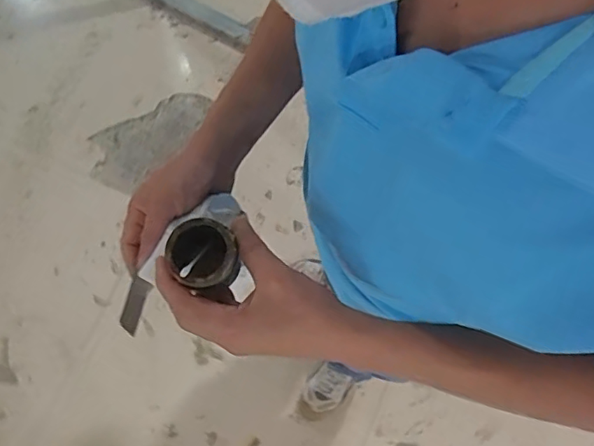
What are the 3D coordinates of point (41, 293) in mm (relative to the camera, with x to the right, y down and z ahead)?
(-691, 189, 1462)

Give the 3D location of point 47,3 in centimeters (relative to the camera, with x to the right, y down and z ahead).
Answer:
(-79.1, -69.8, 170.3)

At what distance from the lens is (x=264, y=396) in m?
1.421

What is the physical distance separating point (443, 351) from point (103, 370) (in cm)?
123.6

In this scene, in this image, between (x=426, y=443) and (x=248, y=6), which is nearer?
(x=426, y=443)

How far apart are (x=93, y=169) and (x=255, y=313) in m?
1.329

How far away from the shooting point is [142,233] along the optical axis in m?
0.516

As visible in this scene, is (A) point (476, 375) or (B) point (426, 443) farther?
(B) point (426, 443)

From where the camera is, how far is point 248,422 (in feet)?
4.616

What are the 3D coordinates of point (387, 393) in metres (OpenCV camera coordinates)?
(0.239, 0.448, 1.404)

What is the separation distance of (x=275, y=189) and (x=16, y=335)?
31.41 inches

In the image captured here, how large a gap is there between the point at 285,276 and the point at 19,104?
1490 millimetres

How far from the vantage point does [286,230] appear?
5.134 feet

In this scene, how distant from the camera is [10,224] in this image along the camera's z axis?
1.514 m

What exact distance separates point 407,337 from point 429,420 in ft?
3.623

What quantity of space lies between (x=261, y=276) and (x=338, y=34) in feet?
0.650

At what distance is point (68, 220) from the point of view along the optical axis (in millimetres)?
1534

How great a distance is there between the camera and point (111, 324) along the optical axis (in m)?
1.457

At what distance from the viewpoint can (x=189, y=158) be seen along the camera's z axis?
519 millimetres

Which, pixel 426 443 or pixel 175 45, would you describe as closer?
pixel 426 443

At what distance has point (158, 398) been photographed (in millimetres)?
1412

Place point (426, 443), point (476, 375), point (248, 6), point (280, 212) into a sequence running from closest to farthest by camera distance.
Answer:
1. point (476, 375)
2. point (426, 443)
3. point (280, 212)
4. point (248, 6)

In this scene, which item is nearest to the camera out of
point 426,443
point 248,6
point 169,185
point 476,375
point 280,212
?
point 476,375
